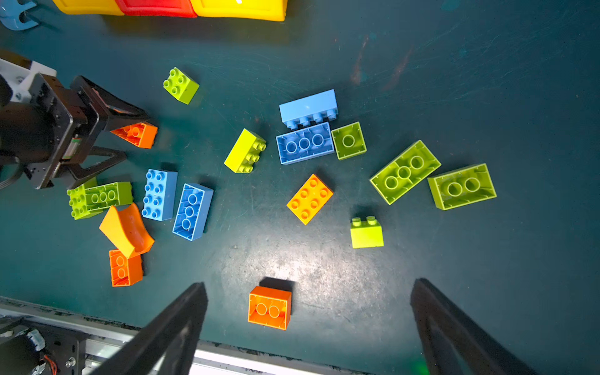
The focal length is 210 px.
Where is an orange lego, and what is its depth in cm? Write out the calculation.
Location: (313, 194)
Endpoints: (296, 215), (323, 183)
Size in pixels = sqrt((323 - 296)**2 + (215 - 183)**2) = 42 px
Actual size ~ 4.8 cm
Distance = focal length * actual size / size in pixels = 210 * 4.8 / 42 = 24.0 cm
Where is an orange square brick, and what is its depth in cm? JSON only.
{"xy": [126, 268], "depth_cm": 29.9}
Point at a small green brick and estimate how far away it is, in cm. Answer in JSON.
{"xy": [463, 186], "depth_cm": 21.1}
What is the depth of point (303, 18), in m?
0.271
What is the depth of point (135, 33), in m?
0.327
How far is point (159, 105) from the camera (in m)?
0.315
